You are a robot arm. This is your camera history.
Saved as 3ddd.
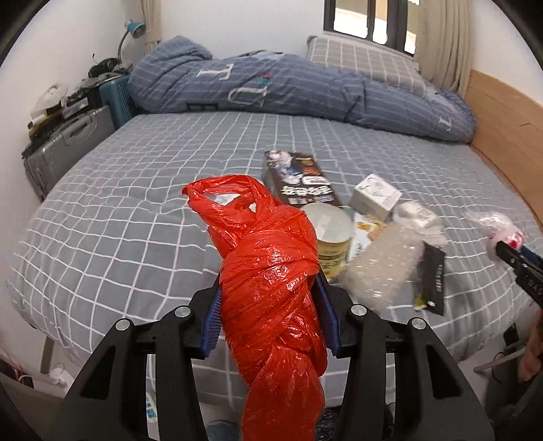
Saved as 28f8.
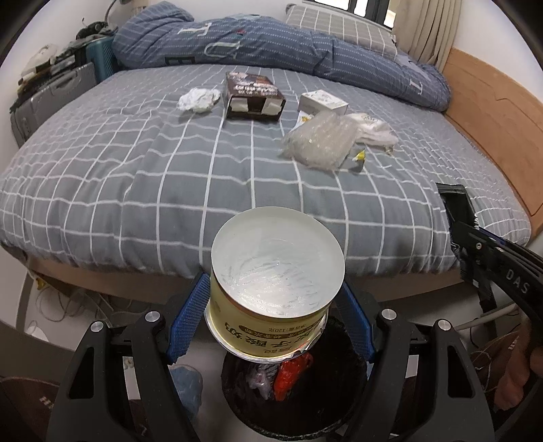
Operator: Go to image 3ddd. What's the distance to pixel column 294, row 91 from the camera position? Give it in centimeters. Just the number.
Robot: 67.2
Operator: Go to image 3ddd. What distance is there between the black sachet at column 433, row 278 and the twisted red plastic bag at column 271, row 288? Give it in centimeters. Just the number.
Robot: 26.8
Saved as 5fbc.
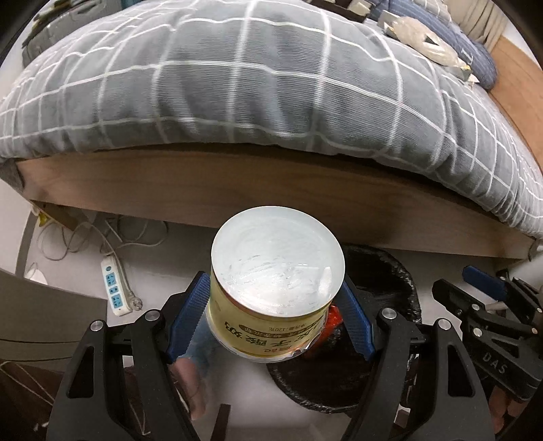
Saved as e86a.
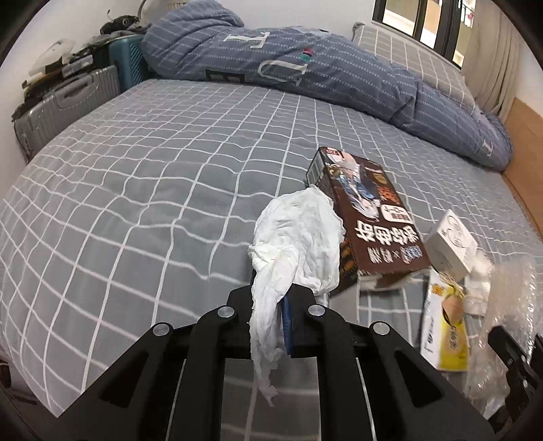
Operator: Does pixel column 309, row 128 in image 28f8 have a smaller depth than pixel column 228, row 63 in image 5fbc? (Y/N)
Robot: N
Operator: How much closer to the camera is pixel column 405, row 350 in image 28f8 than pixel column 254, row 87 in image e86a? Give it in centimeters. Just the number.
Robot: 54.8
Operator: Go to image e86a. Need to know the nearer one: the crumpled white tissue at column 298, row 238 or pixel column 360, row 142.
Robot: crumpled white tissue at column 298, row 238
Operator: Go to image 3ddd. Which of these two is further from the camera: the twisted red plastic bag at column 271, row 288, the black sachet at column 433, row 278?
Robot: black sachet
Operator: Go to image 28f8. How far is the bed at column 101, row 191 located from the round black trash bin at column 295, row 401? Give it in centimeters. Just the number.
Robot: 62.2
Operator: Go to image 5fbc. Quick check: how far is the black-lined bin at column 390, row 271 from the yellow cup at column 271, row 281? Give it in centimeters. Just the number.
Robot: 32.1
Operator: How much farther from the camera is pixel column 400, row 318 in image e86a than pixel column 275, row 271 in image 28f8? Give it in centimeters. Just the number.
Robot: 6.8
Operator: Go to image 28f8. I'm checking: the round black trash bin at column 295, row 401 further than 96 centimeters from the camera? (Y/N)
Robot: N
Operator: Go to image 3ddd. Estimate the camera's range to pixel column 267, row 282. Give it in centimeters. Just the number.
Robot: 8.8
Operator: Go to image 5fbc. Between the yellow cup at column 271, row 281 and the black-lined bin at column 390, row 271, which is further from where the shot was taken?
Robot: black-lined bin
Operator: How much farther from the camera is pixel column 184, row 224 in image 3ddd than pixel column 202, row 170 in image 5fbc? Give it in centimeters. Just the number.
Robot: 11.7
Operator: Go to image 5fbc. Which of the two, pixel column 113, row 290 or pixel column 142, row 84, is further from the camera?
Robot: pixel column 113, row 290
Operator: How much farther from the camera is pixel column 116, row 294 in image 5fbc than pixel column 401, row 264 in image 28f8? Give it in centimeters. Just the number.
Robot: 22.1
